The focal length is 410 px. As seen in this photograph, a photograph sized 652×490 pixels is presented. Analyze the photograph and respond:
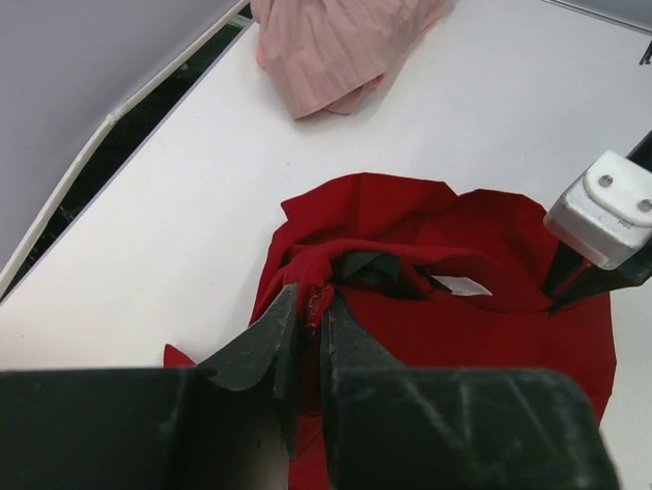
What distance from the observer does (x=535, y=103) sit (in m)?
0.560

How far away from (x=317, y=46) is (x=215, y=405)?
1.760 ft

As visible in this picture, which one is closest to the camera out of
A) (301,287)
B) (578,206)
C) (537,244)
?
(301,287)

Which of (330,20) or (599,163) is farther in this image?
(330,20)

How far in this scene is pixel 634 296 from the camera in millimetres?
450

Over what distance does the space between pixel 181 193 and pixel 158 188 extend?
0.035m

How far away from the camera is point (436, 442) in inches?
1.17

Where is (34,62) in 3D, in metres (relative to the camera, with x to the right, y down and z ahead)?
(-0.326, -0.204, 0.455)

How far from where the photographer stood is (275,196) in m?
0.521

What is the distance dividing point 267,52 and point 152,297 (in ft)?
1.110

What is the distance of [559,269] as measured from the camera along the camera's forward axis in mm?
288

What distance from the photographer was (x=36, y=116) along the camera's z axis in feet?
1.603

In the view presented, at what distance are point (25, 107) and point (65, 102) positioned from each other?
5.5 centimetres

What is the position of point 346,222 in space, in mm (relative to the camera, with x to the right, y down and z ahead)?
(22, -24, 435)

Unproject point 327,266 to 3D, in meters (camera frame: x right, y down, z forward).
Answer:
(0.000, 0.007, 0.140)

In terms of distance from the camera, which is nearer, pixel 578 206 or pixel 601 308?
pixel 578 206

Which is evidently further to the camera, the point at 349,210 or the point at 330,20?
the point at 330,20

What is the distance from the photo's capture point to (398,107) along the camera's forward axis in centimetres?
56.8

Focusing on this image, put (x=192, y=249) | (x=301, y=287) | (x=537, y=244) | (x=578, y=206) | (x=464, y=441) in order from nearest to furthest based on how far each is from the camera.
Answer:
(x=464, y=441), (x=301, y=287), (x=578, y=206), (x=537, y=244), (x=192, y=249)

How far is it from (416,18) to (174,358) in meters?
0.522

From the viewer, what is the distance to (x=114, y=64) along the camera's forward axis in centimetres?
55.6

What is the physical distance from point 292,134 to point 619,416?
498 millimetres

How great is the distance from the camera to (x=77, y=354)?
18.00 inches
